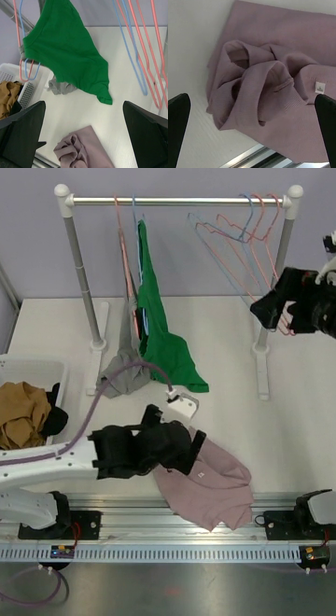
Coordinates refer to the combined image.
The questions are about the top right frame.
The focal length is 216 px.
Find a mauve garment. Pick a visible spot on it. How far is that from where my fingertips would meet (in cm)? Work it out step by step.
Where the fingertips would meet: pixel (254, 101), depth ≈ 14.9 cm
Mauve garment: pixel (300, 88), depth ≈ 24.5 cm
Ahead = object depth - fingertip depth = 24.5 - 14.9 = 9.6 cm
Right of the fingertips ≈ 5.1 cm
Down from the fingertips ≈ -0.2 cm
Distance = sqrt(ahead^2 + right^2 + down^2) = sqrt(9.6^2 + 5.1^2 + (-0.2)^2) = 10.9 cm
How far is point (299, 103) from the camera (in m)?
0.228
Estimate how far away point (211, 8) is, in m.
0.312
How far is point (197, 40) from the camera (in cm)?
31.1
